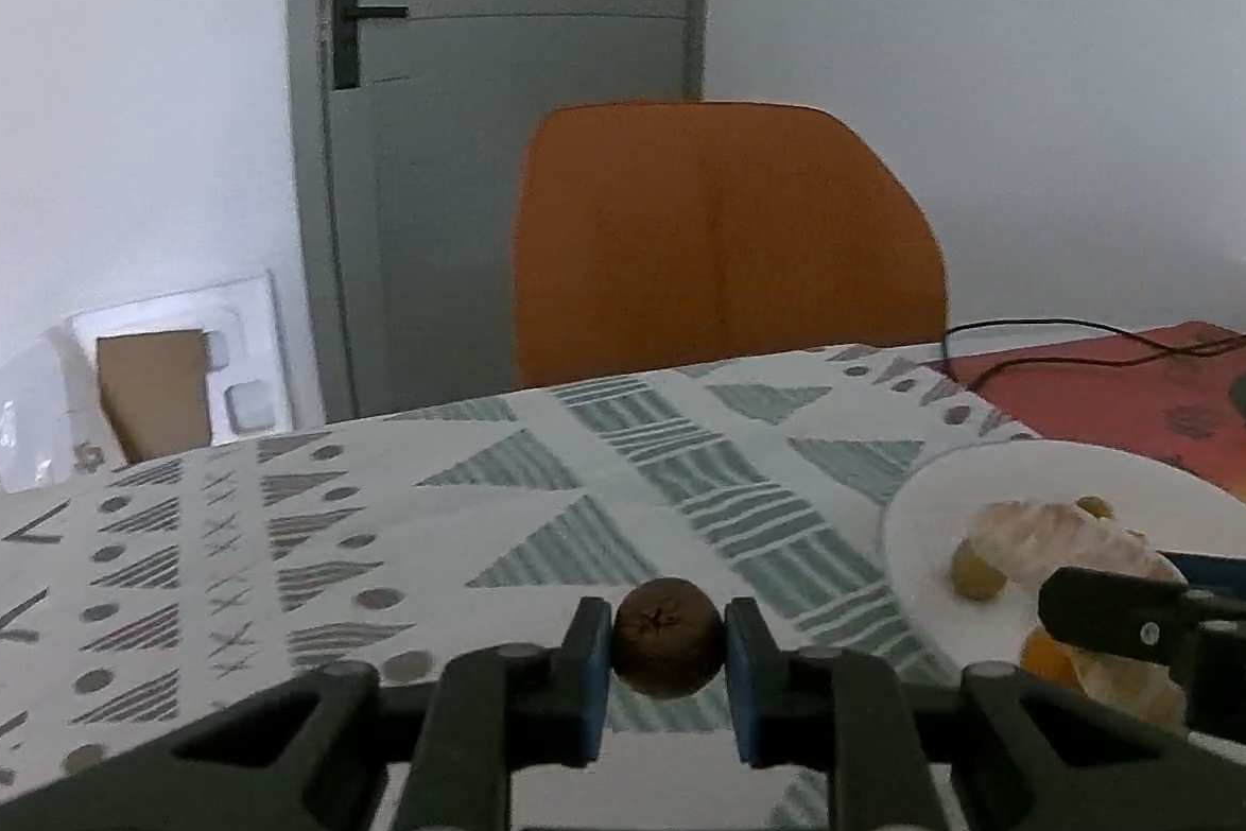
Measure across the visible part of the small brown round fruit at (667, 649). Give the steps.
Actual span ≈ 2.3 cm
Opposite edges: (667, 577), (667, 699)
Span in the image = 699 - 577 = 122 px
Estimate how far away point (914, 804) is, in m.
0.065
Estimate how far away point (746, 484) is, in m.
0.382
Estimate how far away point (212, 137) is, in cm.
126.7
